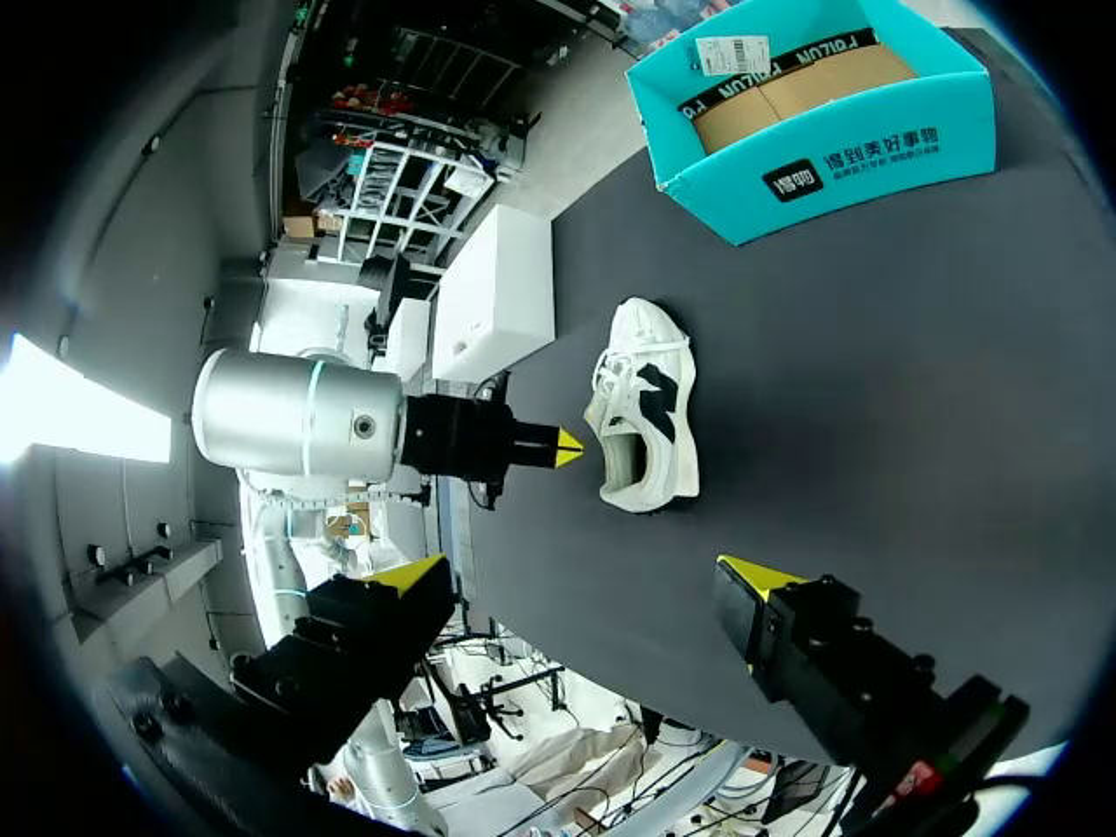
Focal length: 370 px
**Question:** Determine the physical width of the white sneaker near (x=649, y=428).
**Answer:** Best guess: 12.9 centimetres.

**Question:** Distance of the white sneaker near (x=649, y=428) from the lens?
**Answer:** Its depth is about 41.7 centimetres.

